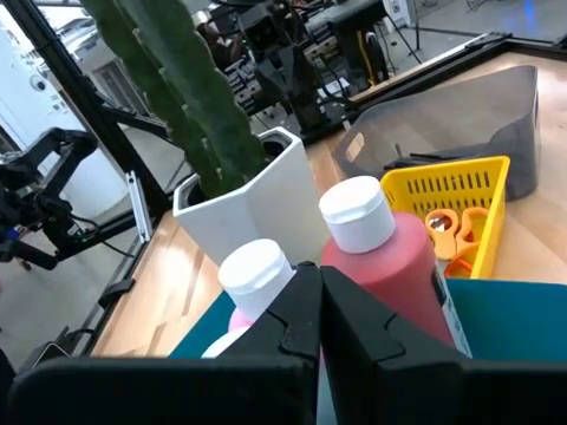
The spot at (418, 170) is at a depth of 37 cm.
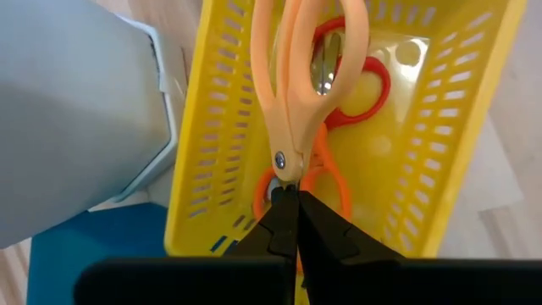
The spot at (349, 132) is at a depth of 16 cm.
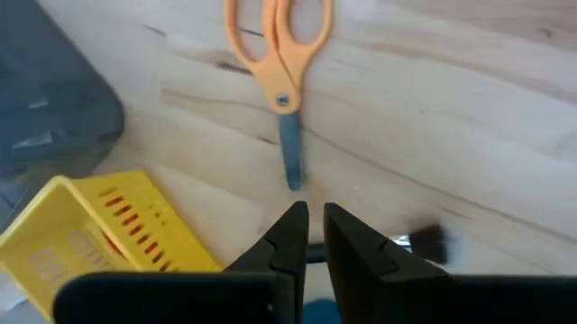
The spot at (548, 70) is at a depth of 13 cm.
